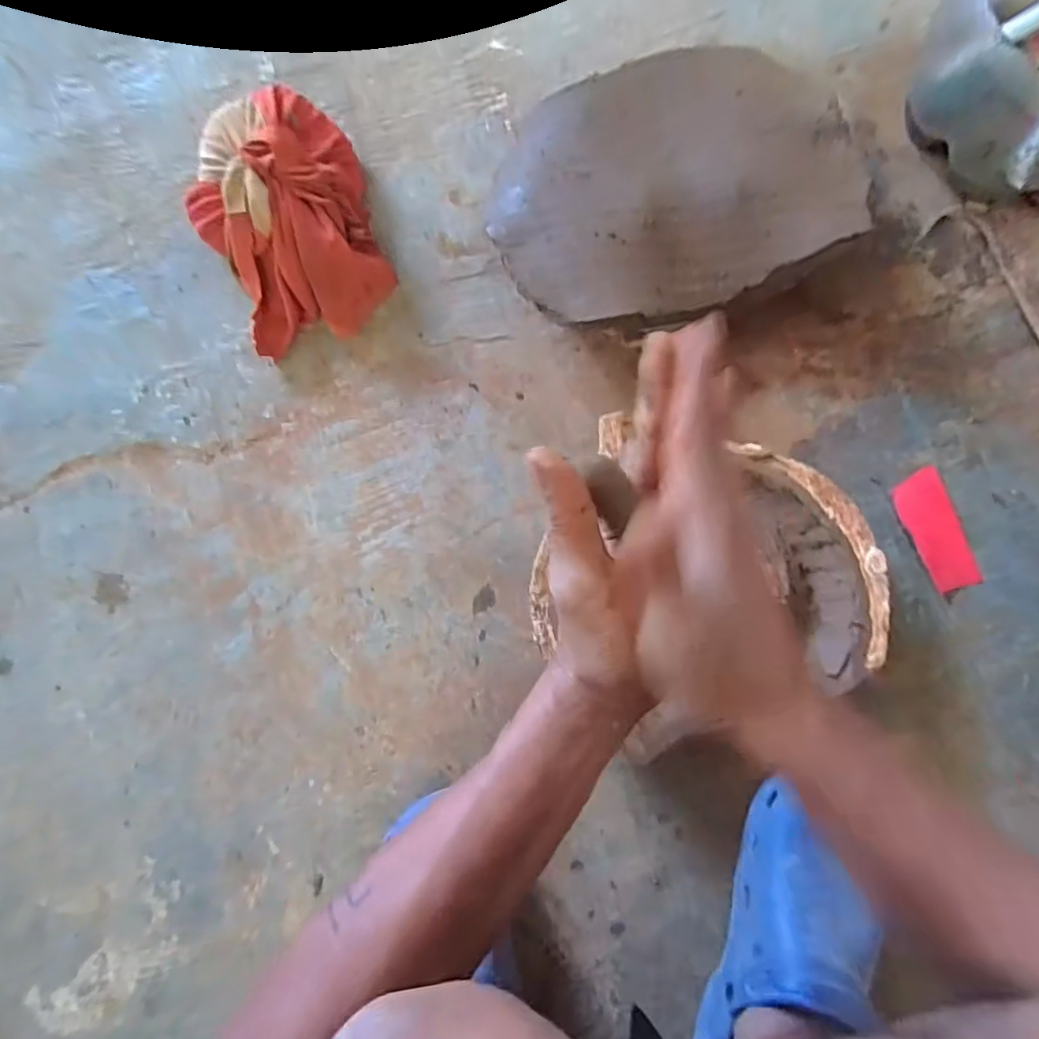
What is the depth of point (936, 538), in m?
0.533
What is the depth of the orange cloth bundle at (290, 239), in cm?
56.2
